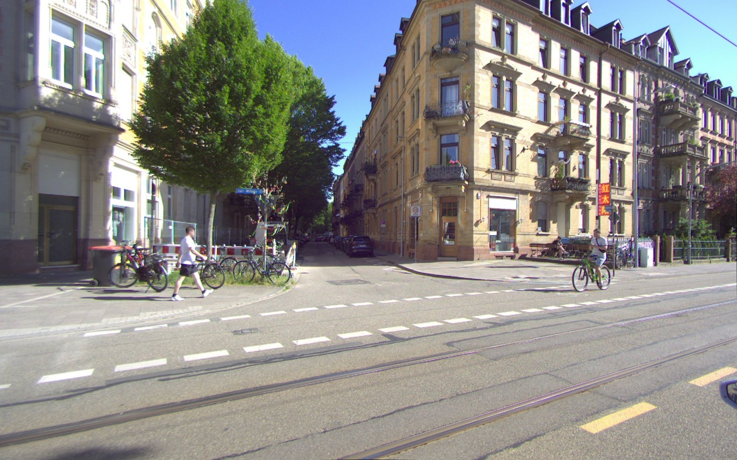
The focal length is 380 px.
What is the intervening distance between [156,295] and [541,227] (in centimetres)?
2378

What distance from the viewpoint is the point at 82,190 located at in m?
14.0

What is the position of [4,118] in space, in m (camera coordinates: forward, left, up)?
(11.89, 11.53, 3.47)

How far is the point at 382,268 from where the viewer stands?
15.7 meters

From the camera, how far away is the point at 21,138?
11.9 m

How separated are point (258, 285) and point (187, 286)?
184 cm

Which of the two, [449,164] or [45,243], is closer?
[45,243]

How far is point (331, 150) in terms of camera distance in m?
38.3

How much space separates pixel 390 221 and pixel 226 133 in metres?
21.8

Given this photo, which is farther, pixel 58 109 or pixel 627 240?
pixel 627 240

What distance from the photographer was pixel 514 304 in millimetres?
7777

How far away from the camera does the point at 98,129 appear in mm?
13968

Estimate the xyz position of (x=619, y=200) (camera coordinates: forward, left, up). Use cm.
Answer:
(3049, -2002, 253)

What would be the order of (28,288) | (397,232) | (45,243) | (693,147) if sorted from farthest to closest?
1. (693,147)
2. (397,232)
3. (45,243)
4. (28,288)

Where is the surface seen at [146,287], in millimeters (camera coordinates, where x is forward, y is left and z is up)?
(9331, 5559, -1291)

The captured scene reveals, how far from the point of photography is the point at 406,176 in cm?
2749

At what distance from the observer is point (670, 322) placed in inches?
250

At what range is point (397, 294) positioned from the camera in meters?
8.76

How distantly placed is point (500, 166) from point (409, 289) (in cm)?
1610

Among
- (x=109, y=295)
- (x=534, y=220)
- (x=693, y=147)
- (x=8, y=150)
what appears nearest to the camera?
(x=109, y=295)

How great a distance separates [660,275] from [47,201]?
22178 mm

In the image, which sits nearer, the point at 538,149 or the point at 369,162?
the point at 538,149

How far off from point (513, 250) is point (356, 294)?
57.7 feet
